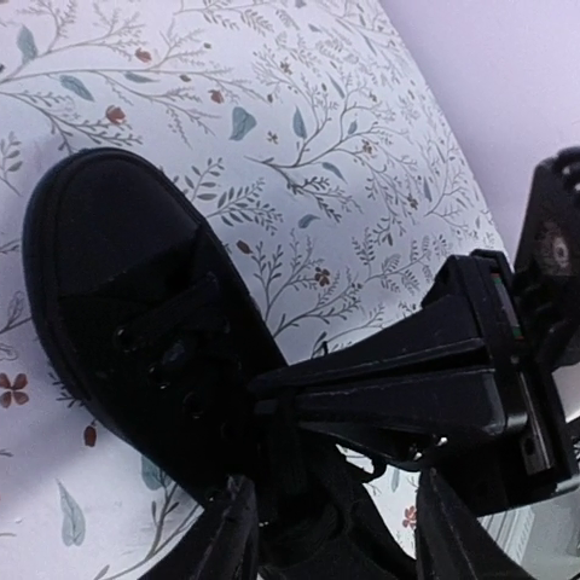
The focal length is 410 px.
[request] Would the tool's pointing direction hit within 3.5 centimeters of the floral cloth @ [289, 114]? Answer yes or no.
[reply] no
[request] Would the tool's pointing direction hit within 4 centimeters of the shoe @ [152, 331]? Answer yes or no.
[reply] no
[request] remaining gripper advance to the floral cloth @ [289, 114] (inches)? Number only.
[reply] 10.1
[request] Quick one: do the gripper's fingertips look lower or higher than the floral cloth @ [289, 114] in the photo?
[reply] lower
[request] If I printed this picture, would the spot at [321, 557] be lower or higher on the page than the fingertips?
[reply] lower
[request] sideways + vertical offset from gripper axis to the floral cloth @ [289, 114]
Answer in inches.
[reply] 1.4 left; 3.1 up
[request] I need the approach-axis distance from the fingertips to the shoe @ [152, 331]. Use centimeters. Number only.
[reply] 4.3
